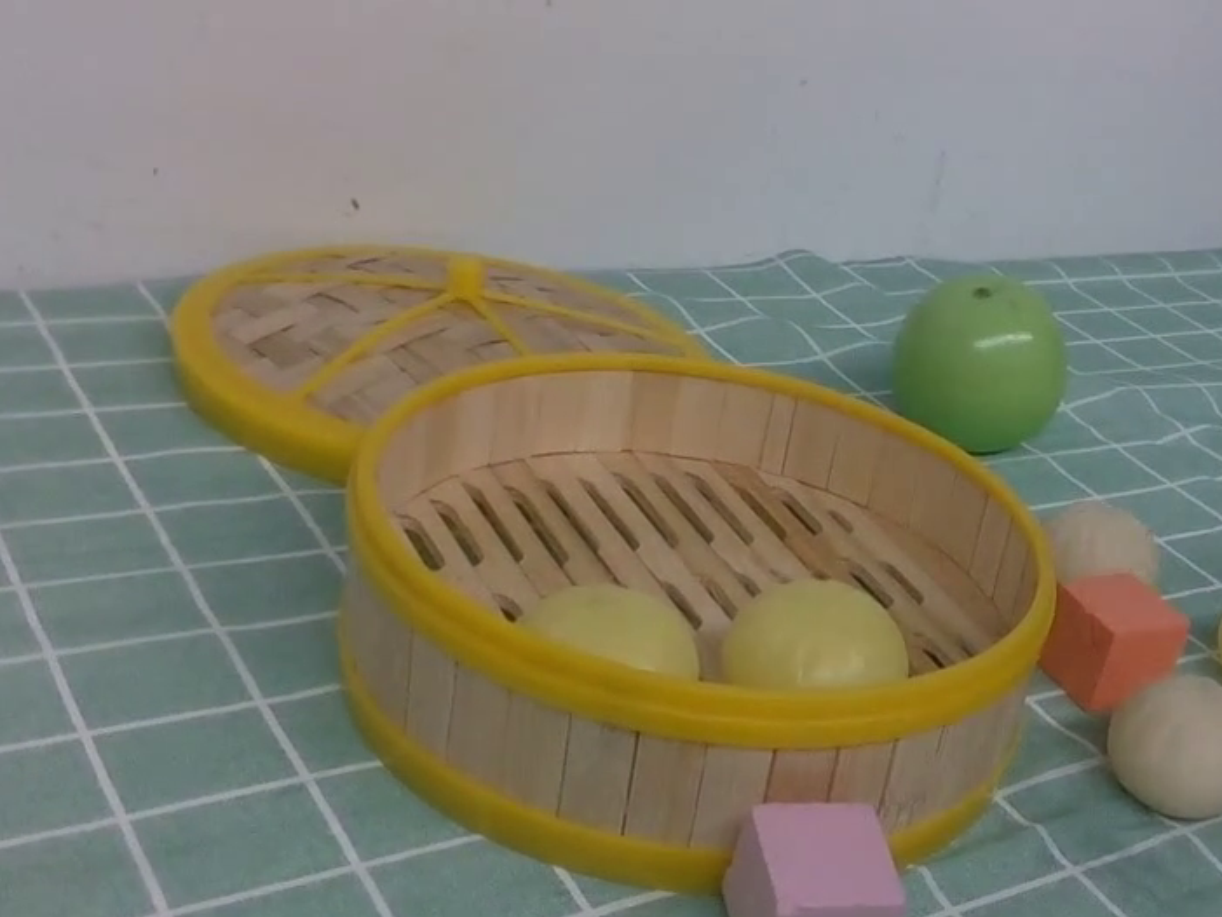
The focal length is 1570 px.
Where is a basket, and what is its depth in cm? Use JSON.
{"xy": [684, 706], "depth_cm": 39.1}
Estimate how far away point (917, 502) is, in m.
0.563
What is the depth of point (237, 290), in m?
0.626
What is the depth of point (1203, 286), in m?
1.054
